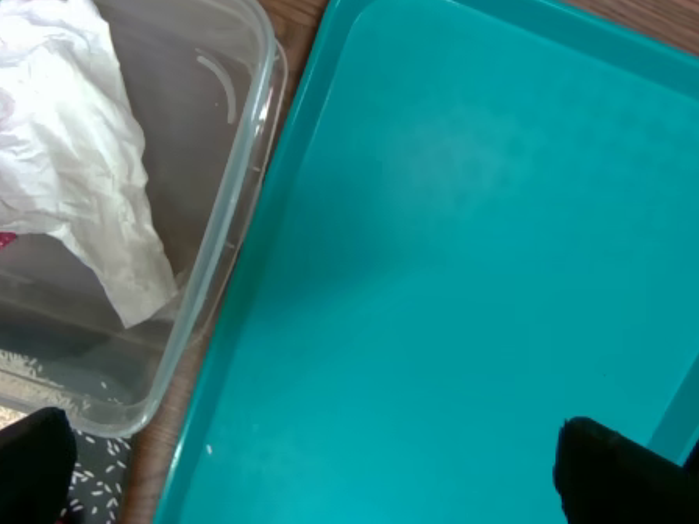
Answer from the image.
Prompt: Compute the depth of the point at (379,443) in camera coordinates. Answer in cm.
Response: 33.1

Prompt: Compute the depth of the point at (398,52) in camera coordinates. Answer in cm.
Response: 27.8

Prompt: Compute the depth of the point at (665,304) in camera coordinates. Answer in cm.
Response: 32.1

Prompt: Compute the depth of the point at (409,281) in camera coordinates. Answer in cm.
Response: 30.7

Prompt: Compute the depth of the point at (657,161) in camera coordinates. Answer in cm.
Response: 30.2

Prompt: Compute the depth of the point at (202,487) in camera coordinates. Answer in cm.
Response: 33.1

